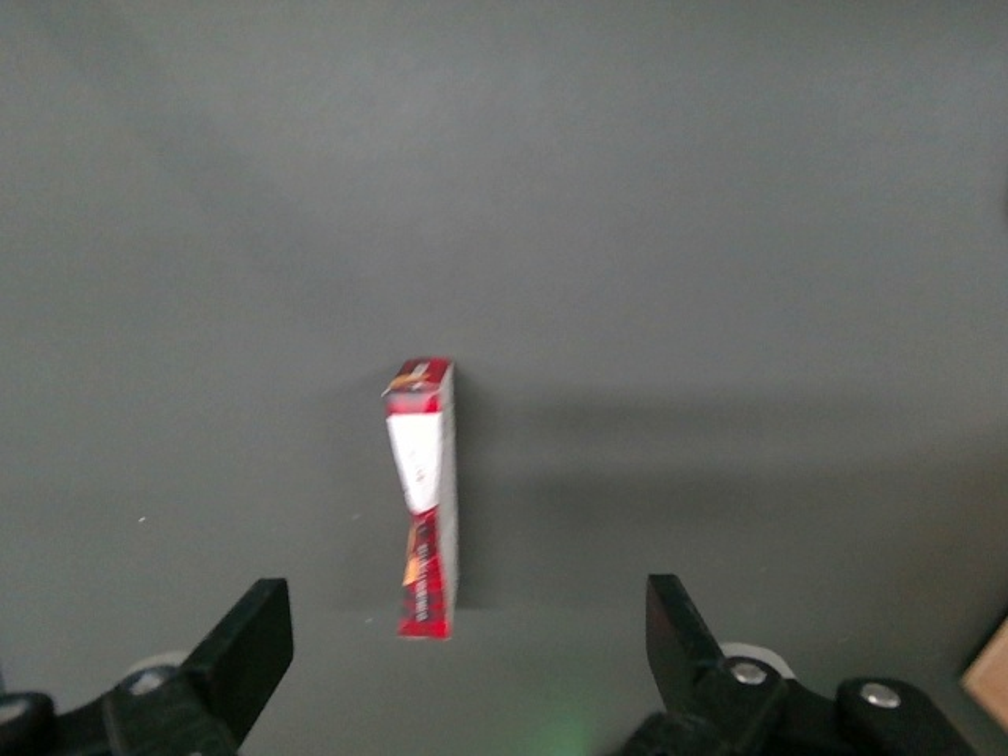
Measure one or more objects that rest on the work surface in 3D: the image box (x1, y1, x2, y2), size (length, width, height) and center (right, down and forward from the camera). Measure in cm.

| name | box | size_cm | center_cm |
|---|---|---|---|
| red and white box | [383, 358, 458, 639] | [21.6, 4.5, 10.5] | [-6.1, 9.5, 51.4] |

